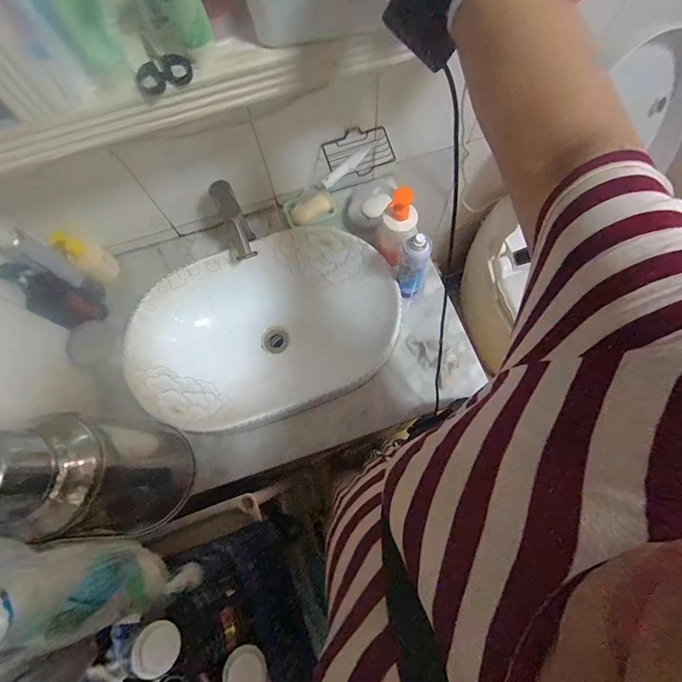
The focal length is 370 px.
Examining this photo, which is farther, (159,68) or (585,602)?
(159,68)

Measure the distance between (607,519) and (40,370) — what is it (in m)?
0.84

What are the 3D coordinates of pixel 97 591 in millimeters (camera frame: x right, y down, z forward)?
(-271, 279, 414)

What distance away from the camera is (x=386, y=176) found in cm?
95.9

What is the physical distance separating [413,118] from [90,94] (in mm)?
639

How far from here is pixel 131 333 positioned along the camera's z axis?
782mm

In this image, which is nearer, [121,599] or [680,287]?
[680,287]

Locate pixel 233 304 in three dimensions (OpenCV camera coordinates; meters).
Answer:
(-0.254, -0.086, 0.876)

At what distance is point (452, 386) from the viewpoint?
30.30 inches

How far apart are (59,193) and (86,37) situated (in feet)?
1.23

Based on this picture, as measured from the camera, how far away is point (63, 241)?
0.77 metres

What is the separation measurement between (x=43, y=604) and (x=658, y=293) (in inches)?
22.47

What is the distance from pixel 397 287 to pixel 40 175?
69.1 centimetres

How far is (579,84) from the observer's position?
271 millimetres

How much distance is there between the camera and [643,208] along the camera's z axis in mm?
236

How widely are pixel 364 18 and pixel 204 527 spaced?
2.484ft

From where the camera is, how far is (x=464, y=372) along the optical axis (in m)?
0.77

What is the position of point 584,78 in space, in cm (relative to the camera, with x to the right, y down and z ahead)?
(17.4, -18.8, 26.6)

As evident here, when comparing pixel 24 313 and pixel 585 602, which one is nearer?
pixel 585 602

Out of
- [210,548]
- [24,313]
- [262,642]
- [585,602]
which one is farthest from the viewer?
[24,313]

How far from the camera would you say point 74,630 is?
1.263 feet

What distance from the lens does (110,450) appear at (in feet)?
1.82

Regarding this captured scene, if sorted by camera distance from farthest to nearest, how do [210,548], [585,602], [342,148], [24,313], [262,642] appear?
[342,148]
[24,313]
[210,548]
[262,642]
[585,602]
